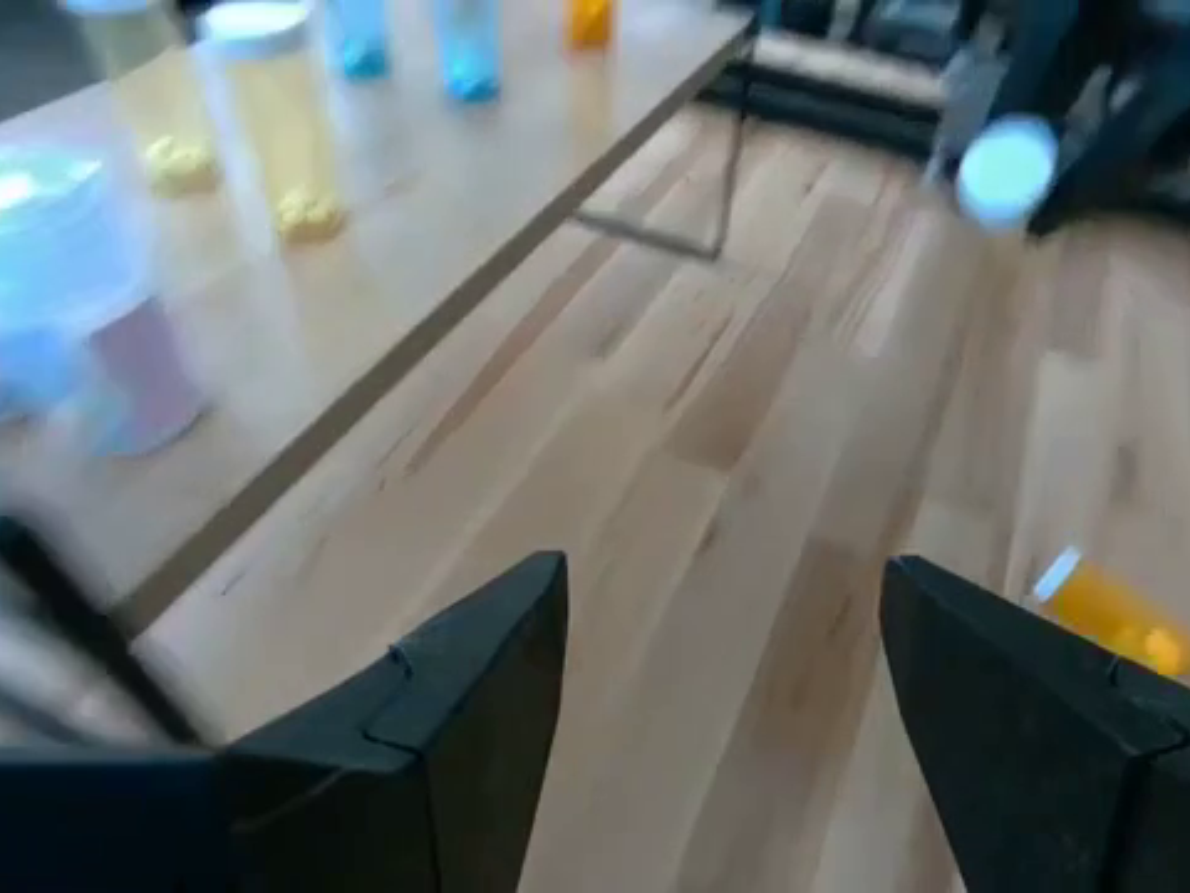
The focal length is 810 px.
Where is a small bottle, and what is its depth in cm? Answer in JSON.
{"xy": [135, 40], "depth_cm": 23.7}
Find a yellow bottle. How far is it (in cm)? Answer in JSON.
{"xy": [1094, 606], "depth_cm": 33.3}
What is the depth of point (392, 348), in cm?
21.6
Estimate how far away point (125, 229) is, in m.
0.16
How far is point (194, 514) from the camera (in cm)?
17.4
